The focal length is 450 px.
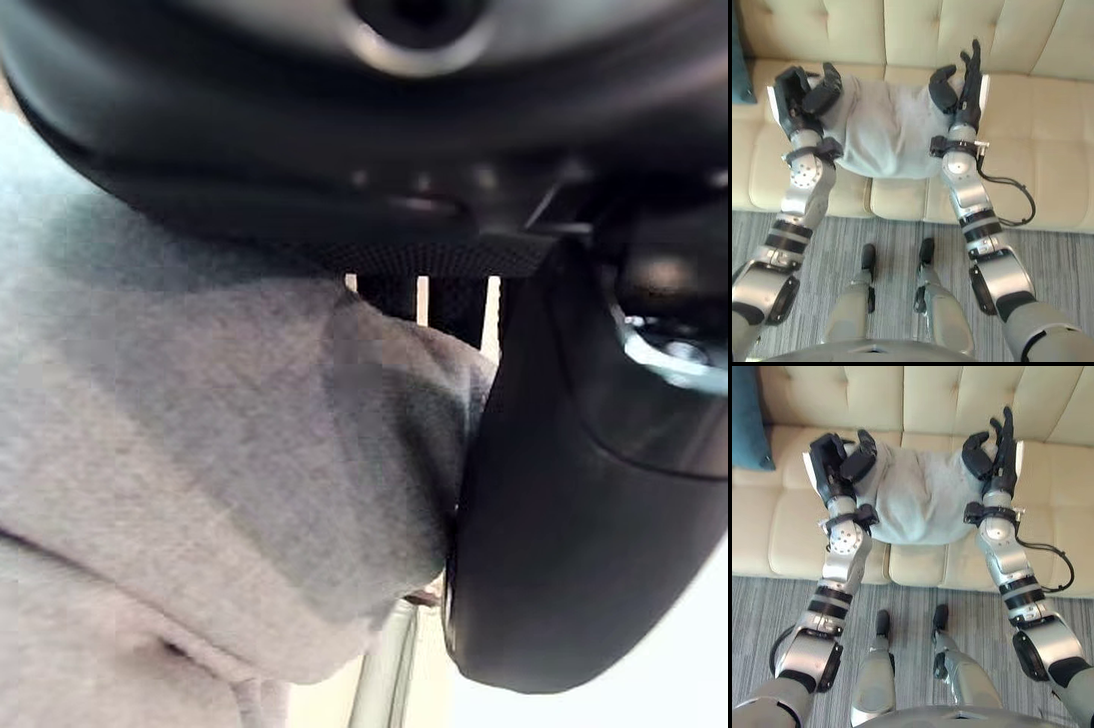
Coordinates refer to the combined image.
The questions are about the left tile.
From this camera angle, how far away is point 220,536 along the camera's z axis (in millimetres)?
64

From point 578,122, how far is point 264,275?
1.76 inches

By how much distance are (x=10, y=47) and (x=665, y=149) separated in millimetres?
63

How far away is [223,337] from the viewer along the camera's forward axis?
0.067m

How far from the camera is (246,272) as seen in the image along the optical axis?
0.069m

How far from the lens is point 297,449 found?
0.065 metres

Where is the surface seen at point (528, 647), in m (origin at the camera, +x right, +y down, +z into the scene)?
(0.025, 0.044, 0.065)

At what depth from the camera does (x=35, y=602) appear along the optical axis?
5.6 centimetres

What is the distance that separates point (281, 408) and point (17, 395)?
0.030 metres

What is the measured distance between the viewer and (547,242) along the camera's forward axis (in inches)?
2.34

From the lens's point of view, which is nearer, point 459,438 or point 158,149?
point 158,149

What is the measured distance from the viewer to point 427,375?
2.87 inches

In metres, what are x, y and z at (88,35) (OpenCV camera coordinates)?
(-0.023, -0.028, 0.043)

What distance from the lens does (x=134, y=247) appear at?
6.8 cm

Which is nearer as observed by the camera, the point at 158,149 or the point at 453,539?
the point at 158,149

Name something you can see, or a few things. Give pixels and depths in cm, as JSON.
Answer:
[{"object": "fabric", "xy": [151, 457], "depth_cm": 6.2}]

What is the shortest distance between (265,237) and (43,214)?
0.100 ft
